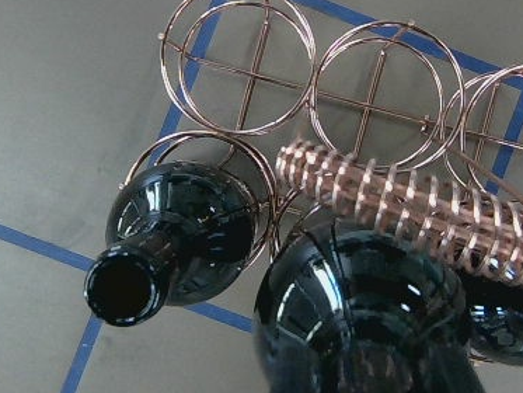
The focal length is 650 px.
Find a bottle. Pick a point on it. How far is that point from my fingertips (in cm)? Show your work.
Where the fingertips would meet: pixel (370, 387), depth ≈ 16.0 cm
Bottle: pixel (182, 221), depth ≈ 28.5 cm
Forward = object depth - fingertip depth = 28.5 - 16.0 = 12.5 cm
Right of the fingertips ≈ -7.4 cm
Down from the fingertips ≈ -2.6 cm
Total distance = √(forward² + right² + down²) = √(12.5² + (-7.4)² + (-2.6)²) = 14.8 cm
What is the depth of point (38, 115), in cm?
47.4
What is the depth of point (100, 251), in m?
0.477
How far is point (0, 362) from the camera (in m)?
0.477
